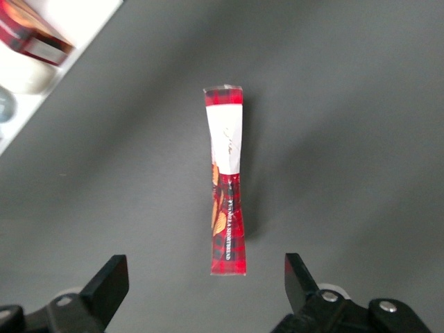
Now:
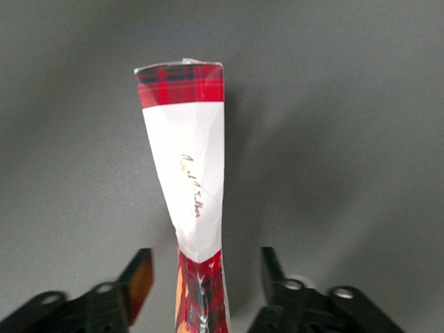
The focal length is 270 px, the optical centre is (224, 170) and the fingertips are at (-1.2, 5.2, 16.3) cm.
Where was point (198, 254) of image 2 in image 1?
[228, 171]
